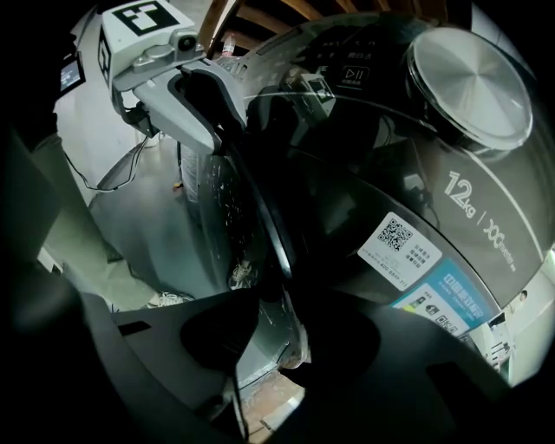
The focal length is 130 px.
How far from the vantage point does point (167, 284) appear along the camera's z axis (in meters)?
0.402

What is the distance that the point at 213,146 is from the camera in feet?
0.324

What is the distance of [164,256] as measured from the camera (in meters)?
0.480

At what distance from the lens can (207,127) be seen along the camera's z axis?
0.298 feet

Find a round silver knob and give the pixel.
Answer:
(472, 82)

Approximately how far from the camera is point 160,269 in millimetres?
431
